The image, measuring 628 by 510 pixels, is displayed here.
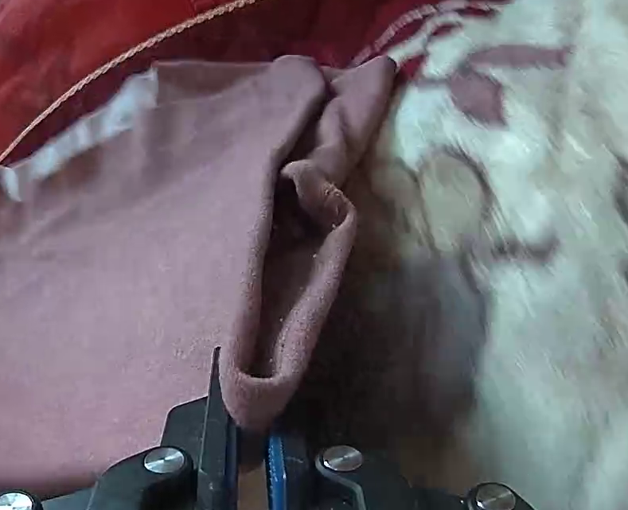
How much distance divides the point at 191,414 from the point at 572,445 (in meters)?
0.102

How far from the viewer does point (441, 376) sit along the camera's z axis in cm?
14.9

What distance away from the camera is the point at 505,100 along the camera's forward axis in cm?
19.4

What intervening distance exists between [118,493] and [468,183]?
0.525 feet

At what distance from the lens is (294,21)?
1.057ft

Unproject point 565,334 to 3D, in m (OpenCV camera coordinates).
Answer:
(0.077, 0.024, 0.133)

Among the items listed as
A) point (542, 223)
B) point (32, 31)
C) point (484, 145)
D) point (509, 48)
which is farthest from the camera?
point (32, 31)

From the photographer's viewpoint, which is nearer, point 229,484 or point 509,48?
point 229,484

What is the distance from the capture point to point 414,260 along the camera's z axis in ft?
0.583

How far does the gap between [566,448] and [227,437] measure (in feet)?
0.307

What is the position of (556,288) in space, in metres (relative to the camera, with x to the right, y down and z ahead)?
(0.077, 0.011, 0.142)

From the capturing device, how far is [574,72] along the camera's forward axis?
18.6 cm

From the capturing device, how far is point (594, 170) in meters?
0.155

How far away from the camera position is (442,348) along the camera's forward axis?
15.4 centimetres

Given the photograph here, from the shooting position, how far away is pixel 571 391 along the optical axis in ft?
0.408

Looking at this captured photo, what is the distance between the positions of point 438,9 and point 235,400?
0.870 ft

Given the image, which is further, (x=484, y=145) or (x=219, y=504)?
(x=484, y=145)

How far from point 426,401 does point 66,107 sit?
0.335 meters

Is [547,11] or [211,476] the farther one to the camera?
[547,11]

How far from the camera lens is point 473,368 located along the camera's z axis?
0.474 feet

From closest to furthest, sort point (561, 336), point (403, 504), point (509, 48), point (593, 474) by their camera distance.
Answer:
point (403, 504), point (593, 474), point (561, 336), point (509, 48)

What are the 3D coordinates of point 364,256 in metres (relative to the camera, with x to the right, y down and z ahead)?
(0.019, 0.001, 0.190)

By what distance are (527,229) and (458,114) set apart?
7.2cm
